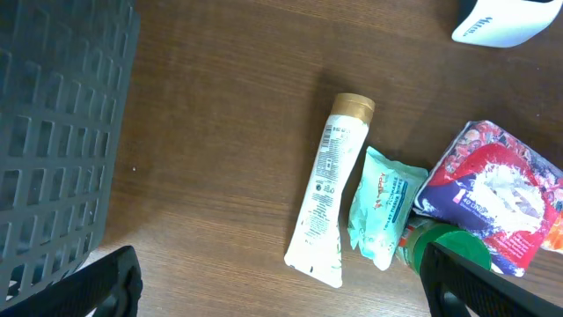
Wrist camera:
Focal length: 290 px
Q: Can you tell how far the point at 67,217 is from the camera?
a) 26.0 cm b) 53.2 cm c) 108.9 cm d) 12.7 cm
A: a) 26.0 cm
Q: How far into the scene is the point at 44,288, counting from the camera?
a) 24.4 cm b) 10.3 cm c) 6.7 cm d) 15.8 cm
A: a) 24.4 cm
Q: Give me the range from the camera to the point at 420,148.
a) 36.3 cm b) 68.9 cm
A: a) 36.3 cm
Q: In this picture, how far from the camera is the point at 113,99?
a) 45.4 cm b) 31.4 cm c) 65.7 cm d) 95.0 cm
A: b) 31.4 cm
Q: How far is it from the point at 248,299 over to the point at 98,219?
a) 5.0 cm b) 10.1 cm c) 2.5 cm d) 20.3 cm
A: d) 20.3 cm
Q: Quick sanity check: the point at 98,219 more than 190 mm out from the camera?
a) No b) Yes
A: b) Yes
